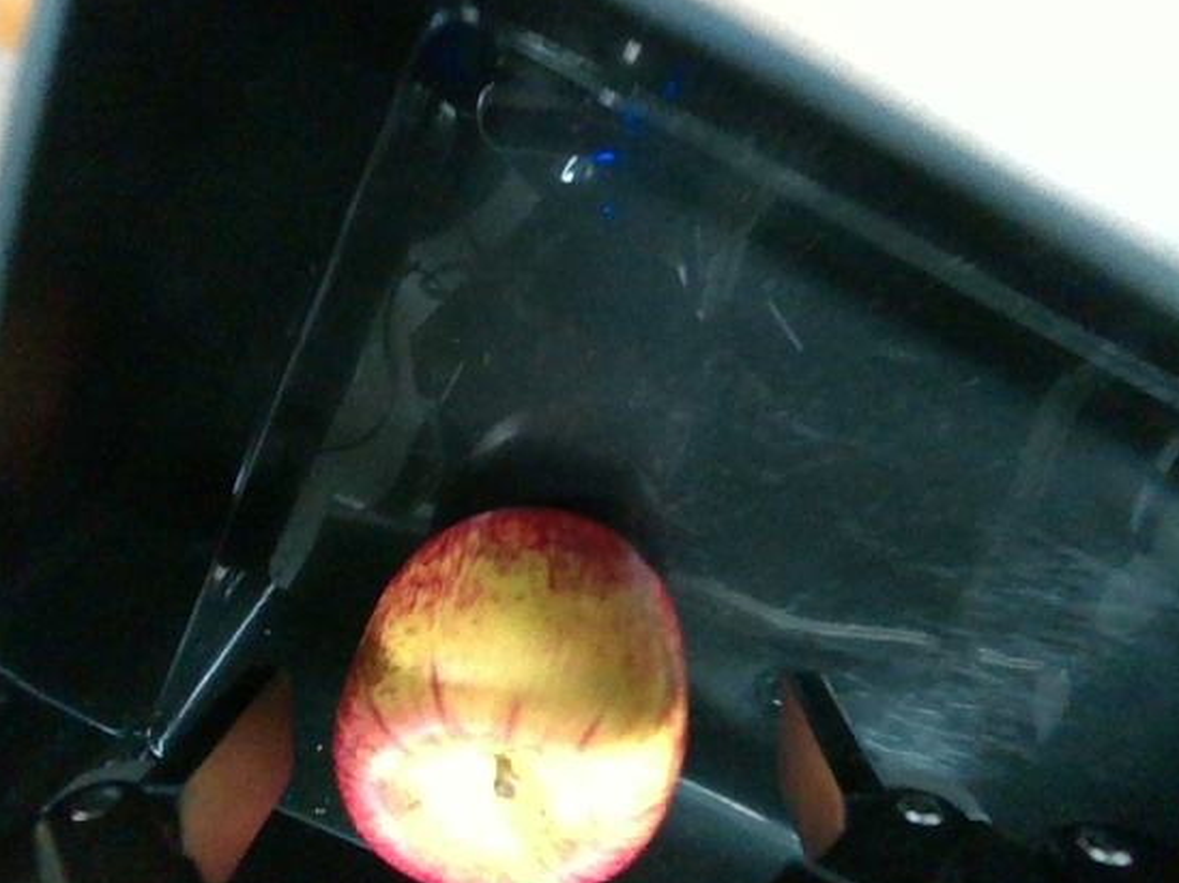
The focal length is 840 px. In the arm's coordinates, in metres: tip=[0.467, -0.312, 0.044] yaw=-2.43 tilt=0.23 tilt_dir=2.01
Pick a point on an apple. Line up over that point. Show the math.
Apple: at (512, 701)
Spot straight below the gripper: (534, 715)
Offset right in the picture: about -0.001 m
Offset up in the picture: about 0.016 m
Picture right, in the arm's axes = (cos(yaw), sin(yaw)) = (cos(-2.43), sin(-2.43)) = (-0.757, -0.653)
Picture up, in the arm's axes = (-sin(yaw), cos(yaw)) = (0.653, -0.757)
Move = offset right * picture right + offset up * picture up = -0.001 * (-0.757, -0.653) + 0.016 * (0.653, -0.757) = (0.011, -0.011) m
Goal = tip + move = (0.467, -0.312) + (0.011, -0.011) = (0.478, -0.323) m
Length of the move = sqrt(0.011^2 + (-0.011)^2) = 0.016 m
Lined up already (within 0.02 m)? 0.016 < 0.02, so yes
